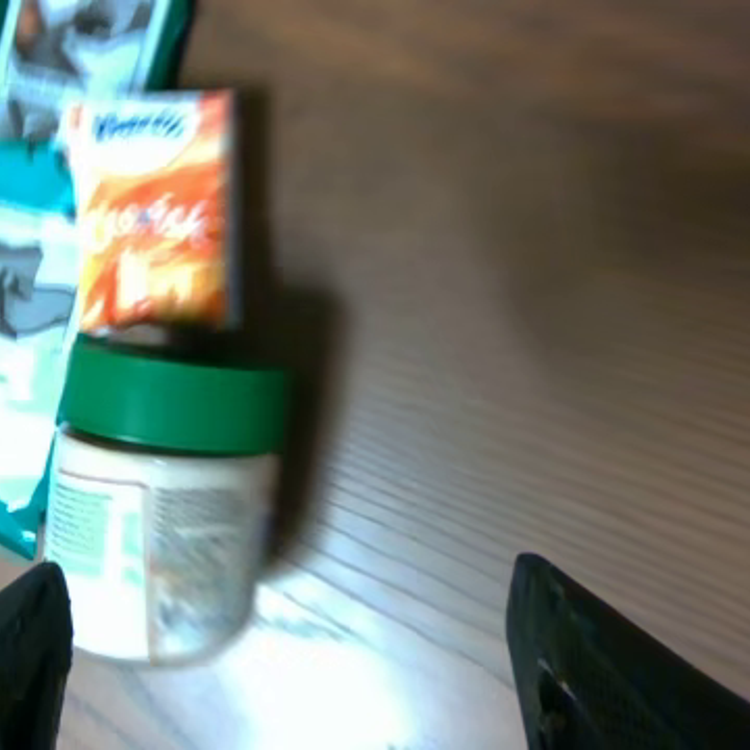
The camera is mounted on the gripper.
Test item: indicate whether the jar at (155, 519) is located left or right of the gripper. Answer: left
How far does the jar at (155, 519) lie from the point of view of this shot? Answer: 0.177 metres
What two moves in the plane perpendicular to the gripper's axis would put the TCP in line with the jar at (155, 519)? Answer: left 0.032 metres, down 0.038 metres
